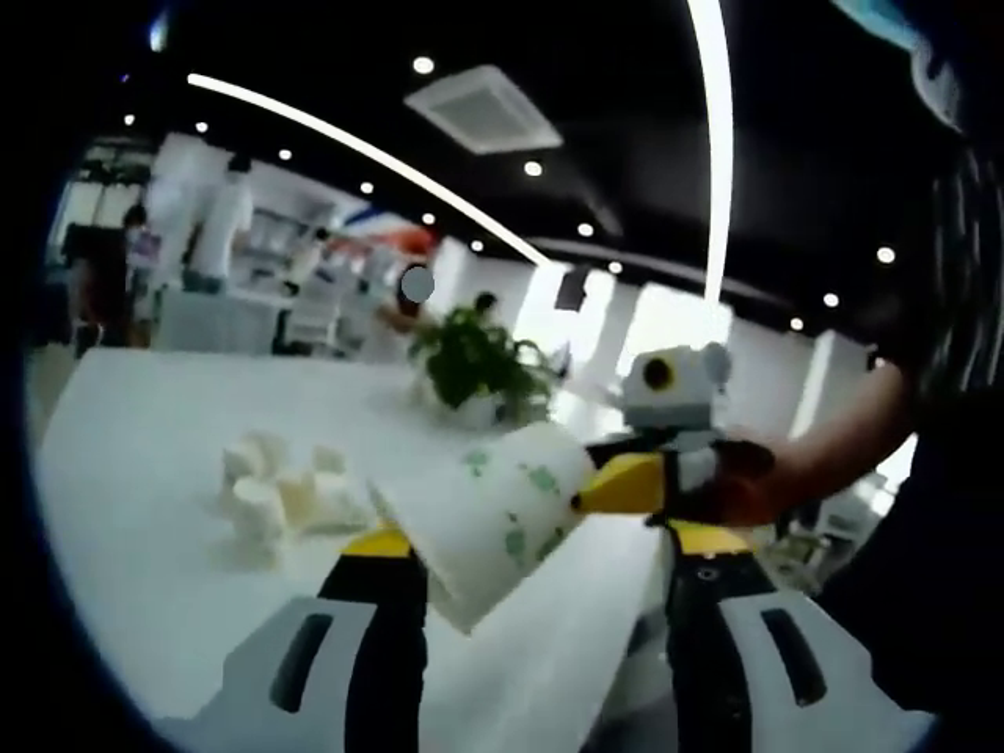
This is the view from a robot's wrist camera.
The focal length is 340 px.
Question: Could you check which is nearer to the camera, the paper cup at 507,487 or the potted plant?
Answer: The nearer one is the paper cup.

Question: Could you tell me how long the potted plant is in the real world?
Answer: 41.3 centimeters, roughly.

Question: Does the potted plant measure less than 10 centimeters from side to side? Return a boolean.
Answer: false

